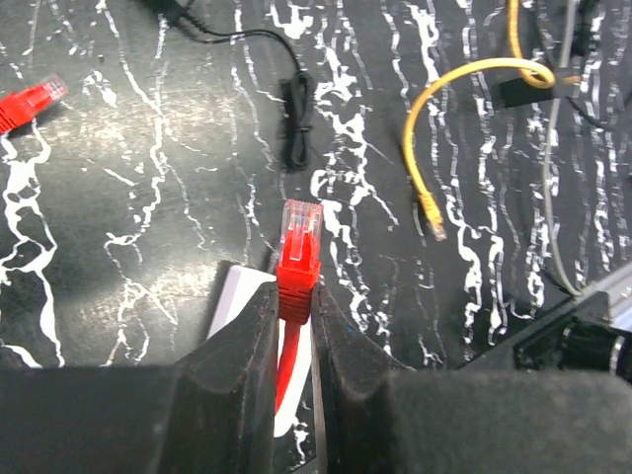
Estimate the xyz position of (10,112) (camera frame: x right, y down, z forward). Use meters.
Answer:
(-0.152, -0.062, 0.205)

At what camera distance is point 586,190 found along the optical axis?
1.735 feet

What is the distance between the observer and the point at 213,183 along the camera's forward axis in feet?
0.892

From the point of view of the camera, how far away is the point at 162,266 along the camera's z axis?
0.258 m

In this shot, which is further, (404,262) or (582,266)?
(582,266)

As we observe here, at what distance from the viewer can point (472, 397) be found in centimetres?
3.2

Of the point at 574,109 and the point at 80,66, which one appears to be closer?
the point at 80,66

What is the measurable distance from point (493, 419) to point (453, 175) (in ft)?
1.272

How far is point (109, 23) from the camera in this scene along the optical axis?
23.2 cm

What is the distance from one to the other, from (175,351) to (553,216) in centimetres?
43.6

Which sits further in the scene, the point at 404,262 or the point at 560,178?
the point at 560,178

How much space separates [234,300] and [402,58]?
237 mm

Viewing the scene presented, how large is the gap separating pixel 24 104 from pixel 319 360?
0.212 meters

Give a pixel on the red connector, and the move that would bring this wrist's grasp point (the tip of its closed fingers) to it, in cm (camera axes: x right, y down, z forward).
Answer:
(300, 237), offset (0.3, -1.9, -1.4)

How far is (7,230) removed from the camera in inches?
8.39

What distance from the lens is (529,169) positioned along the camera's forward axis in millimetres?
461

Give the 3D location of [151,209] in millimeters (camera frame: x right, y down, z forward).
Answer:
(-99, -16, 252)

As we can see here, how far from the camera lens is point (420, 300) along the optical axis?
0.384 m
